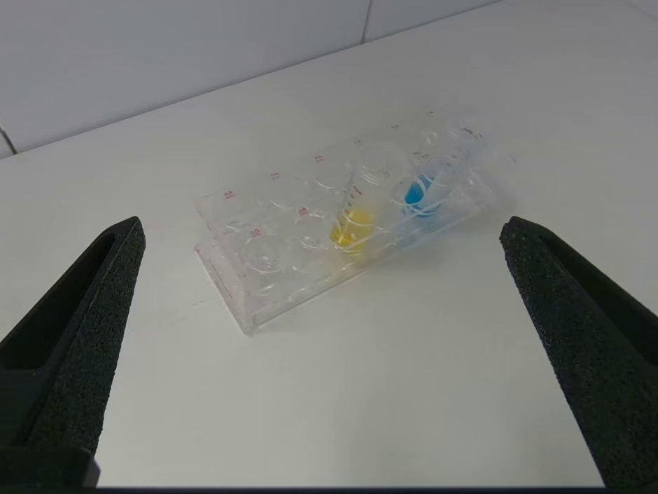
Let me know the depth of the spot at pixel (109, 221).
approximately 36.5 centimeters
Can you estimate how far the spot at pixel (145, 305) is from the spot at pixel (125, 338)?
approximately 2.8 centimeters
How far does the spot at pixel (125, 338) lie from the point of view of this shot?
approximately 31.6 centimeters
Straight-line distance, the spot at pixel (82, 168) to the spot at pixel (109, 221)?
approximately 6.8 centimeters
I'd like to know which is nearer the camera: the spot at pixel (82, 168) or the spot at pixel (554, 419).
the spot at pixel (554, 419)
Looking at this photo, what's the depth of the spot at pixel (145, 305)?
approximately 33.1 centimeters
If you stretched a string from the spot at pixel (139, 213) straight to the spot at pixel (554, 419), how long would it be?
approximately 35.6 centimeters
